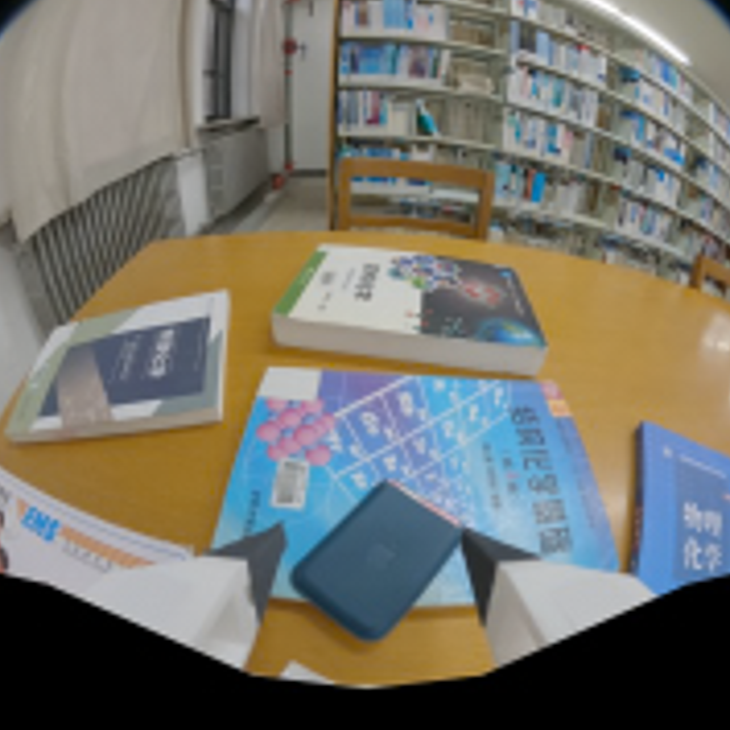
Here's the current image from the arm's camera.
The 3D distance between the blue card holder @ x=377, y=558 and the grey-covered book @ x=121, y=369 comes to 11.2 inches.
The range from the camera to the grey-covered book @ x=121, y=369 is 11.4 inches.
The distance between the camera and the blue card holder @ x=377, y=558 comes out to 7.0 inches.
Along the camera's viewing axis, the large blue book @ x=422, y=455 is 9.4 inches out.
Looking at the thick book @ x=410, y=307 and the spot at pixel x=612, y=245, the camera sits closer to the thick book @ x=410, y=307.
